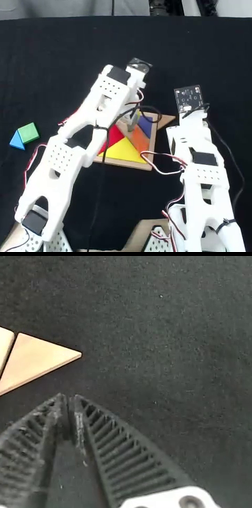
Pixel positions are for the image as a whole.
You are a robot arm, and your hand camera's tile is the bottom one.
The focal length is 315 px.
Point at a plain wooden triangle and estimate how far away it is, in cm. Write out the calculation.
Location: (35, 361)
Endpoints: (18, 333), (39, 376)
Size in pixels = √((39 − 18)² + (376 − 333)²) = 48 px
True size ≈ 2.6 cm
Distance from the camera = focal length × true size ÷ size in pixels = 315 × 2.6 ÷ 48 = 17.1 cm
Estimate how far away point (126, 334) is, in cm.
18.6
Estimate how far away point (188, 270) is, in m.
0.206
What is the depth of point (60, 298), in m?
0.185
